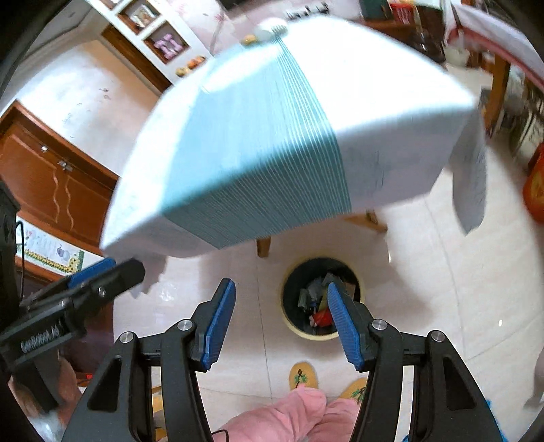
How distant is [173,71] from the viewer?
131.7cm

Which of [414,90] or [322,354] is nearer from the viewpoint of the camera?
[414,90]

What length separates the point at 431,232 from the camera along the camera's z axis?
684mm

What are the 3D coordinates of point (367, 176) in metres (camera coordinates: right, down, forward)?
(0.109, -0.069, 0.242)

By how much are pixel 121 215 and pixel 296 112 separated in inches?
13.86

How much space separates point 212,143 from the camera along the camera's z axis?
250 mm

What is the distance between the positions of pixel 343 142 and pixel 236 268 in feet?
2.863

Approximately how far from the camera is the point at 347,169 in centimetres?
22.9

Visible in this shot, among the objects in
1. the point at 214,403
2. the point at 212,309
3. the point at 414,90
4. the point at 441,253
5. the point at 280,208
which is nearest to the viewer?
the point at 212,309

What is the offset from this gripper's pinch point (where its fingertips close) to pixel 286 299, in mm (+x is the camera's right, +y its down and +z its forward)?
(14, 164, 475)

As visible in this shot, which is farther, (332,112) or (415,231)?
(415,231)

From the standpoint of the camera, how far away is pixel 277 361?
0.745m

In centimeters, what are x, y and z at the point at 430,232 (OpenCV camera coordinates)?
(60.0, 0.0, 68.6)

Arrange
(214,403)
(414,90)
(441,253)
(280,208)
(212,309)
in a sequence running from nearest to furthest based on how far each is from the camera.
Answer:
(212,309) → (414,90) → (280,208) → (441,253) → (214,403)

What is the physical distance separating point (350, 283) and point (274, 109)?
53.8 centimetres

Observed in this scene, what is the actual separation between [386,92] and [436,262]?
722mm

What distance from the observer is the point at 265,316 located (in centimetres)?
83.9

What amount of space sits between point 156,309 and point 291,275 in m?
1.034

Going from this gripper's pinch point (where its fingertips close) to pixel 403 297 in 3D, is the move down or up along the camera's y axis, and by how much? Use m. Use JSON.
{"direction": "down", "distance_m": 0.206}

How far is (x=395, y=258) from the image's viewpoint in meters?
0.714

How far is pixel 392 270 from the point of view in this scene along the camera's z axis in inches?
27.69

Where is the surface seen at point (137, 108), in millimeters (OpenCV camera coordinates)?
(-2102, -1810, 2123)

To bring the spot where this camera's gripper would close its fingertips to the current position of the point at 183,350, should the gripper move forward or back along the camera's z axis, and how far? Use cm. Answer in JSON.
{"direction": "back", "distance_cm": 6.8}

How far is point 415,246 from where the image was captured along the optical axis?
0.696 metres

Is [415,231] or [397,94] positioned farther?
[415,231]

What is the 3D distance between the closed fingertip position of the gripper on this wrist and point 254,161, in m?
0.141

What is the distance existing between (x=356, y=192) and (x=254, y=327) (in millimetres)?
767
